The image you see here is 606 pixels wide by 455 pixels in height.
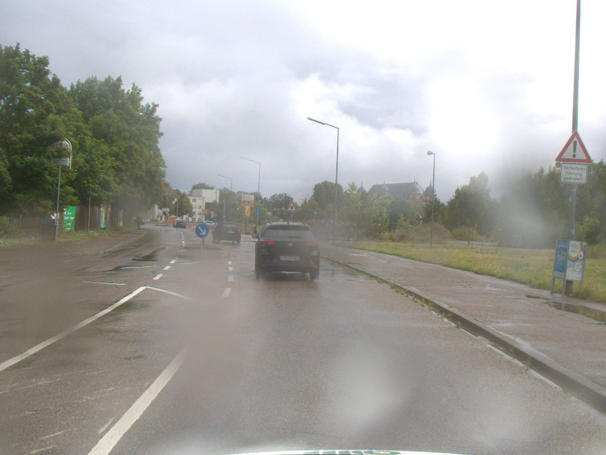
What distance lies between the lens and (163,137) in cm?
5994

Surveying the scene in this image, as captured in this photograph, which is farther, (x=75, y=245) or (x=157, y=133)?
(x=157, y=133)

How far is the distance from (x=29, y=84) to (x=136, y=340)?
1133 inches

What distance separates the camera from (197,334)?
347 inches

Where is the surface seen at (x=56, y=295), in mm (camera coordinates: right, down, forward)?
(-5479, 1438, 13745)

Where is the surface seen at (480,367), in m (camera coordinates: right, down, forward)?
(1.98, 1.49, 6.79)

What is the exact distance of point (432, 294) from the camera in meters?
13.7

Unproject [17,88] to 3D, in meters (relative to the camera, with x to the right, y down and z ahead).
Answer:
(-14.32, -6.66, 31.13)

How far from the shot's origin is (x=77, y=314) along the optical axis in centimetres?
1041

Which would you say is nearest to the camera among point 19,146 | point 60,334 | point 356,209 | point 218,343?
point 218,343

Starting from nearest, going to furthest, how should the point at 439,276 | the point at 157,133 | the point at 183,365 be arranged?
the point at 183,365, the point at 439,276, the point at 157,133

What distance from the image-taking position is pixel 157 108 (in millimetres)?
59032

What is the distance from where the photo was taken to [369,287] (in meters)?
15.9

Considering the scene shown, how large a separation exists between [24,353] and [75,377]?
1605mm

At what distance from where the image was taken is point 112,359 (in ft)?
23.5

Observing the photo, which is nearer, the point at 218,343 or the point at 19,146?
the point at 218,343

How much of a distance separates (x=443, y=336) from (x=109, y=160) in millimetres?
36640

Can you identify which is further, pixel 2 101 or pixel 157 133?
pixel 157 133

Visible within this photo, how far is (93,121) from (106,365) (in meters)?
50.3

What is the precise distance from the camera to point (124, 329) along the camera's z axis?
918 centimetres

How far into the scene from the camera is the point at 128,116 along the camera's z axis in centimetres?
5568

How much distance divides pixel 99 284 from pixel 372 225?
54.8 metres

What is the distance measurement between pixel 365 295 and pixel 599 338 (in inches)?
237
